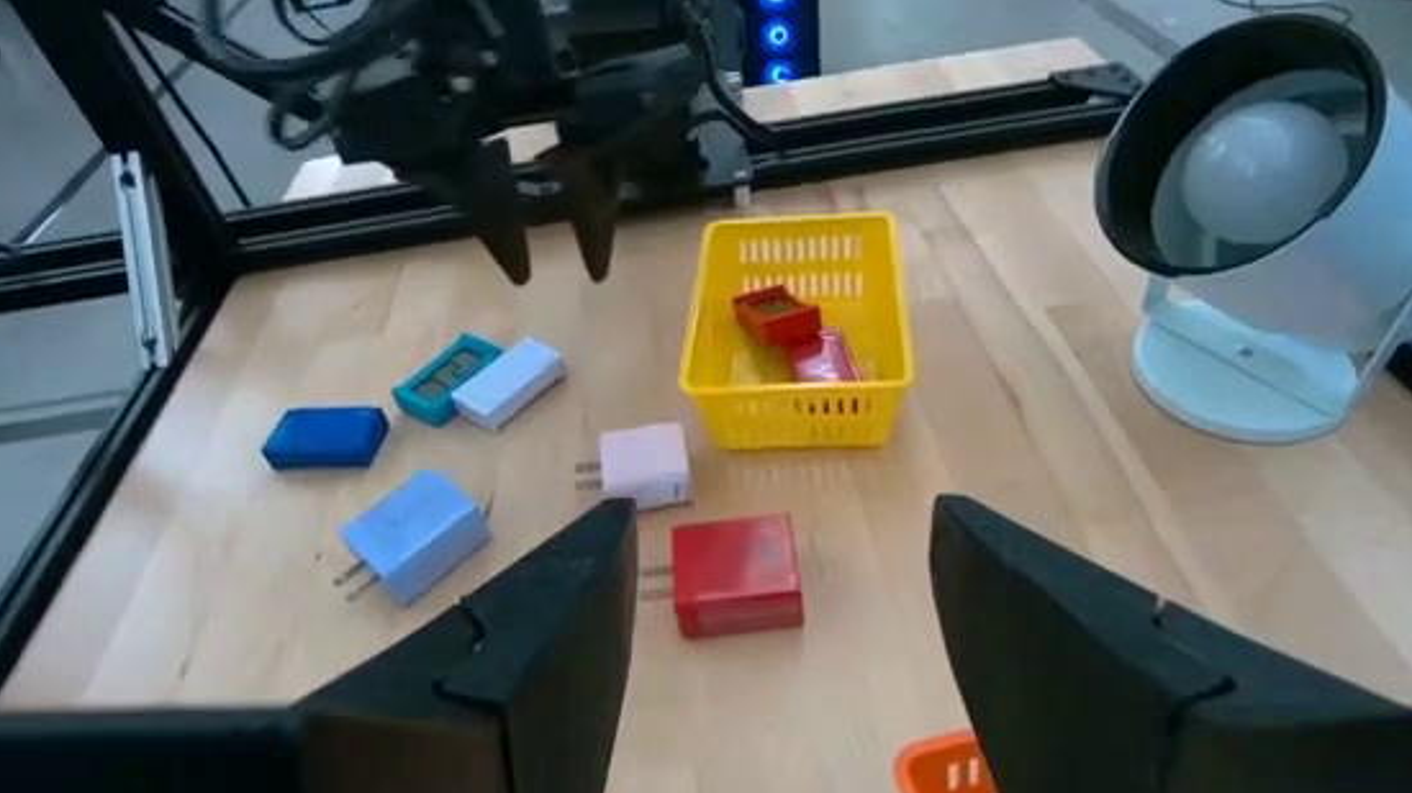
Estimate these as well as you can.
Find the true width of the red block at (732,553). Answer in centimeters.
Best guess: 5.4 cm.
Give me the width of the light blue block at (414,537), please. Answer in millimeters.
Maybe 54 mm.
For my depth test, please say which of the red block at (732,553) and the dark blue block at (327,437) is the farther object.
It would be the dark blue block.
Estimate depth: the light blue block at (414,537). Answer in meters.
Around 0.395 m.
